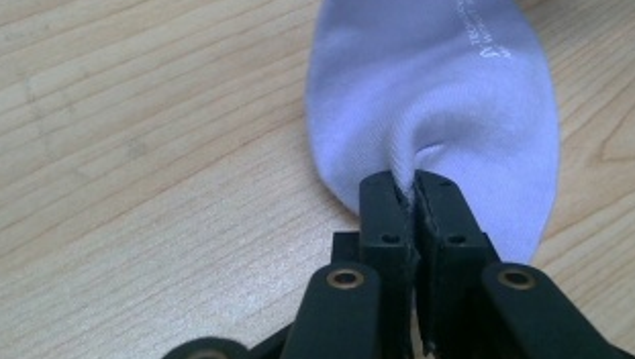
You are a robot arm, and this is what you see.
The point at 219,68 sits 14cm from the camera.
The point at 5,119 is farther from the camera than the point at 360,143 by 3cm.
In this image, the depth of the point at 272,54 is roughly 14cm.
